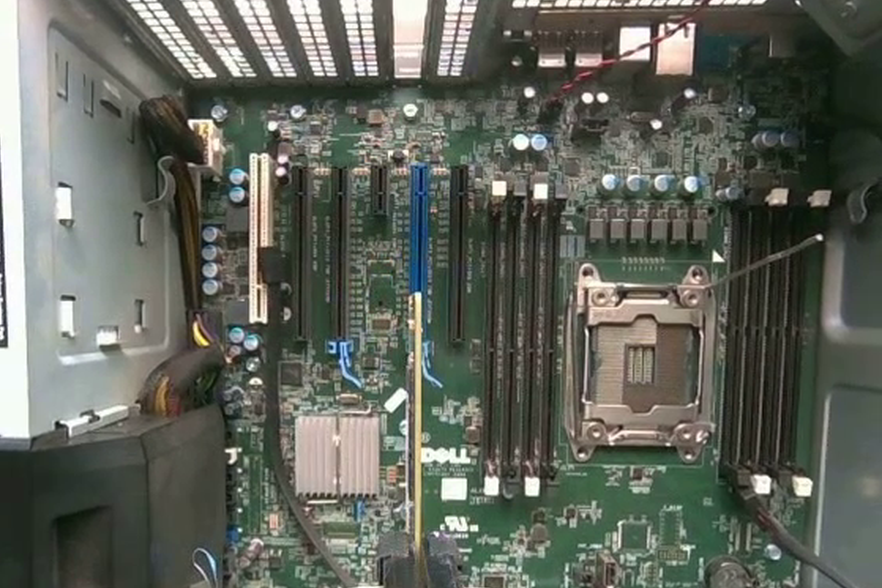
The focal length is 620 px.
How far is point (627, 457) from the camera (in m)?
0.330
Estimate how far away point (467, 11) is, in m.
0.246
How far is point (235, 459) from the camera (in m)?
0.337
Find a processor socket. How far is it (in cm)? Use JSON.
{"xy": [641, 339], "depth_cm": 32.3}
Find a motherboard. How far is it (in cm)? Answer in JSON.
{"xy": [526, 249], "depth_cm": 32.4}
